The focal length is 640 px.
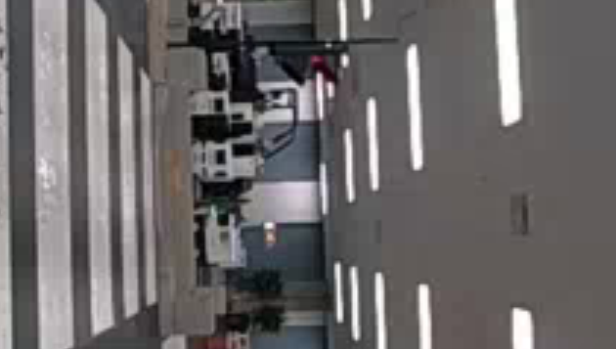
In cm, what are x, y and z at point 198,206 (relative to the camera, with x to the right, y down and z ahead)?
(-161.7, 47.1, 914.1)

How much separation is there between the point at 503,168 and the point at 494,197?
10.02 inches

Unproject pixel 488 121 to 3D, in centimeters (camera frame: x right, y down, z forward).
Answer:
(122.9, -35.9, 470.0)

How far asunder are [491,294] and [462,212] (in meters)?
0.815

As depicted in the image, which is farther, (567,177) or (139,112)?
(139,112)

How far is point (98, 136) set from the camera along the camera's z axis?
4171 mm

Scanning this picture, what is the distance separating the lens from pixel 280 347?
14.569 m

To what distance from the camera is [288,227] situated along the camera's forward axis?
48.149ft

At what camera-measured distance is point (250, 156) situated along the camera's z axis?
10110 mm

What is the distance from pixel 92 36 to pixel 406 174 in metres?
3.938

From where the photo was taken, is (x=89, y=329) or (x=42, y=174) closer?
(x=42, y=174)

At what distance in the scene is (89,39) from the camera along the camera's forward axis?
13.306 feet

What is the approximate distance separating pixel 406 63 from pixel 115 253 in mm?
3812

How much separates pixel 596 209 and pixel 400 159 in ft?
13.507

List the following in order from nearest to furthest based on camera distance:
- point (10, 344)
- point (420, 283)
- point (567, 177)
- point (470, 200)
point (10, 344) < point (567, 177) < point (470, 200) < point (420, 283)

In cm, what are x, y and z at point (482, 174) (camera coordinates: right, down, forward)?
(122.1, 0.9, 479.6)

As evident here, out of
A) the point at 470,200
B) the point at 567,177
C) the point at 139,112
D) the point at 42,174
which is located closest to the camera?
the point at 42,174

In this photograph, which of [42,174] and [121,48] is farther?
[121,48]

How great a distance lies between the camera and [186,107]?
783.2cm

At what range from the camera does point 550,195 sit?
12.344 feet

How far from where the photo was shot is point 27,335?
272.5 centimetres

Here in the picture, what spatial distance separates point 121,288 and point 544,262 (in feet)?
9.411

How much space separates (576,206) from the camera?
3.468 metres
